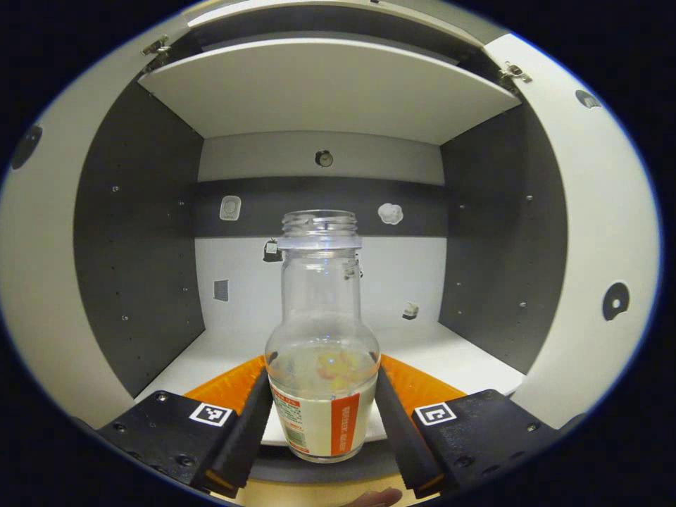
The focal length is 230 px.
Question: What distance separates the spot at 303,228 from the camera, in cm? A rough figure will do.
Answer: 10 cm

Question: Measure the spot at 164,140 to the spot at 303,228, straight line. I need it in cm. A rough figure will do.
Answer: 29 cm

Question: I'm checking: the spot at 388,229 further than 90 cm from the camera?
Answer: no

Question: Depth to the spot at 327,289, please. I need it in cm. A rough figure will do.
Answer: 10 cm

